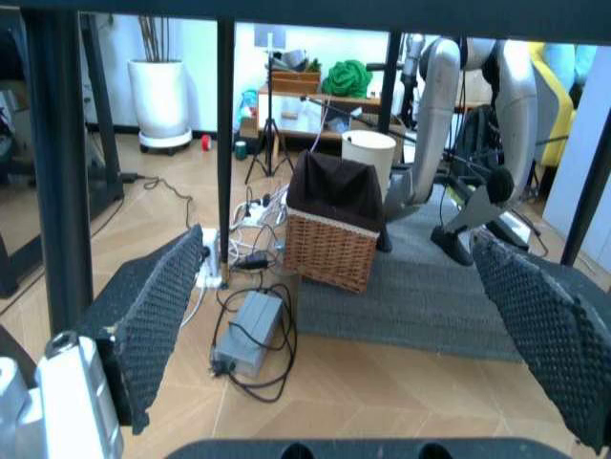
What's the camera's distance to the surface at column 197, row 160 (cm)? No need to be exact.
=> around 229 cm
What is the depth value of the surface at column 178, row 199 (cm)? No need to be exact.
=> around 178 cm
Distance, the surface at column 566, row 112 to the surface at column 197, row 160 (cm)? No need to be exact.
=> around 240 cm
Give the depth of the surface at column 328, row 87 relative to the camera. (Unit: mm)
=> around 2238 mm
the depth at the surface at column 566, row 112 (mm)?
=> around 1817 mm
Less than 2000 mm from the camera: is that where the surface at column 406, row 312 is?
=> yep
